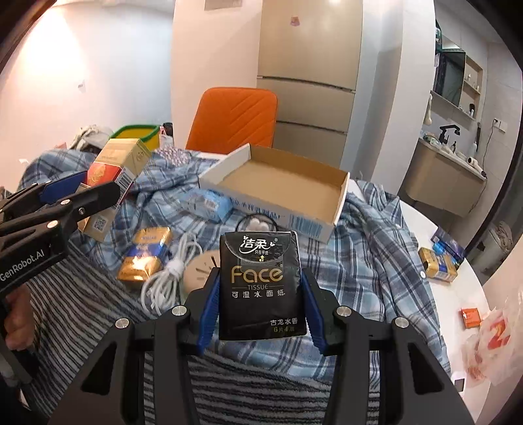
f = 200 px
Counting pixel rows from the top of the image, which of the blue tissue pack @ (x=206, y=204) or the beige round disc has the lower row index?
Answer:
the blue tissue pack
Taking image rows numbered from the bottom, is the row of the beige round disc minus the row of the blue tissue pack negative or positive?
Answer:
negative
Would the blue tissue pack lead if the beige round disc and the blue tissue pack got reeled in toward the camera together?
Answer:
no
